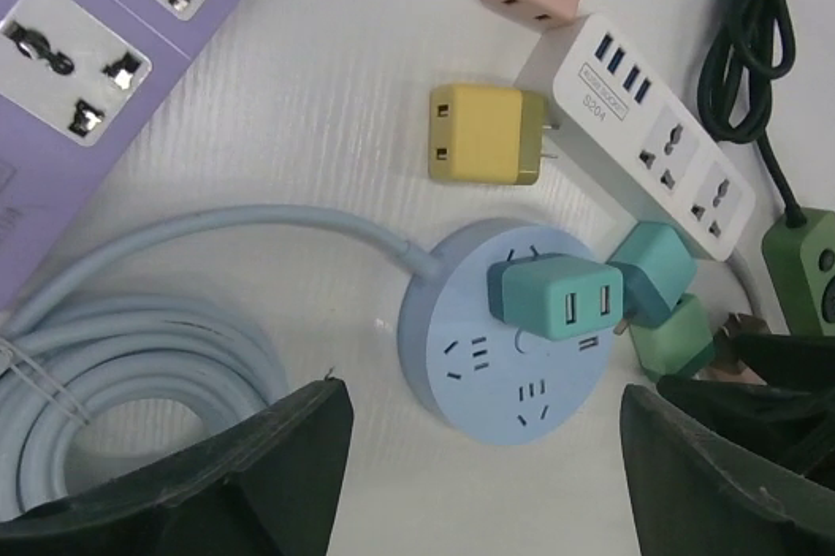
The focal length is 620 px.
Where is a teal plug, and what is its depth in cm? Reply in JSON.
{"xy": [552, 295], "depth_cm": 23.9}
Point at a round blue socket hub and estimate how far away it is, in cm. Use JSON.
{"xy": [506, 385], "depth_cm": 29.2}
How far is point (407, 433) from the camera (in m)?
0.30
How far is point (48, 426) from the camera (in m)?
0.19
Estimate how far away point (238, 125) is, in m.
0.23
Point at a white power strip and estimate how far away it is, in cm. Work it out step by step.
Pixel: (623, 124)
Endpoints: (597, 183), (681, 103)
Size in the image = sqrt((681 - 597)**2 + (183 - 103)**2) = 116 px
True size ~ 5.6 cm
Distance from the camera = focal length * true size / size in the image = 620 * 5.6 / 116 = 29.9 cm
